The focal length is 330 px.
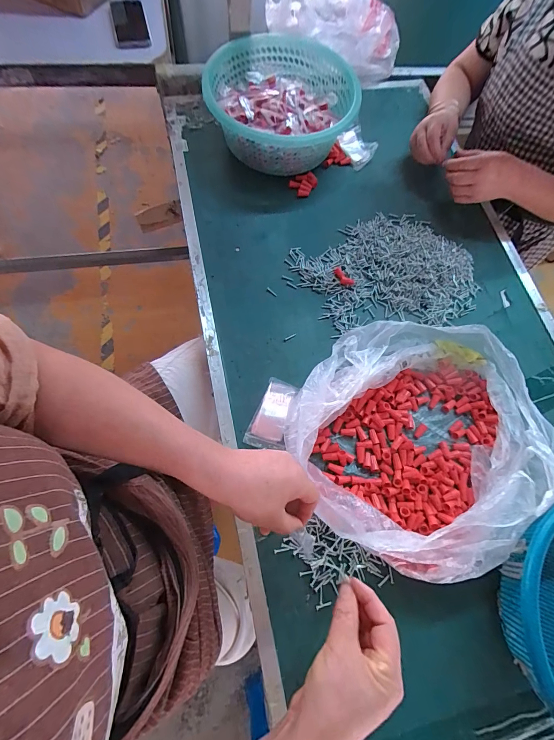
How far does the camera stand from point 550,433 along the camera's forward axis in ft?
1.403

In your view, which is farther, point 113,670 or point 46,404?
point 46,404

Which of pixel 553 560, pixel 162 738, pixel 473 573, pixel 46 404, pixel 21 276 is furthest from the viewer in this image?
pixel 21 276

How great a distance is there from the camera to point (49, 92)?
166.9cm

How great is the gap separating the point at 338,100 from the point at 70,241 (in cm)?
137.8

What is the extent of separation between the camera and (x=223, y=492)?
0.999ft

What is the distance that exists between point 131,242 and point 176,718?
5.036 ft

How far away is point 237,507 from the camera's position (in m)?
0.307

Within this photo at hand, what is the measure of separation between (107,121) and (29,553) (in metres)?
2.217

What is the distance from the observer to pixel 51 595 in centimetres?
18.6

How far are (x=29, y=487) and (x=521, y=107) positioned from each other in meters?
0.953

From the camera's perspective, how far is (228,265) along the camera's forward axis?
0.573m

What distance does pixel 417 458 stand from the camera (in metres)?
0.480

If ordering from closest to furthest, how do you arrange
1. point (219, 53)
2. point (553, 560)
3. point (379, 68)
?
1. point (553, 560)
2. point (219, 53)
3. point (379, 68)

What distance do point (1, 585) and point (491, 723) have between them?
546mm

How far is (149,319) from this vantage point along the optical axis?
4.446 feet

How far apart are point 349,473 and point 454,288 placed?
37.8 centimetres

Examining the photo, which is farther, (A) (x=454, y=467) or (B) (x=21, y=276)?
(B) (x=21, y=276)

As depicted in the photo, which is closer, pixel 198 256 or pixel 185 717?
pixel 198 256

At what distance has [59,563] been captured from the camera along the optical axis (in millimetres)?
200

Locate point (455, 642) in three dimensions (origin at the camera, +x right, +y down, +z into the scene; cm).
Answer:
(22.5, 34.2, 41.6)

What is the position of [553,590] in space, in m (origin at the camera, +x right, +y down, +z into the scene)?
(0.370, 0.295, 0.441)

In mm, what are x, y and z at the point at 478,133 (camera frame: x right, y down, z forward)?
(435, -510, 701)
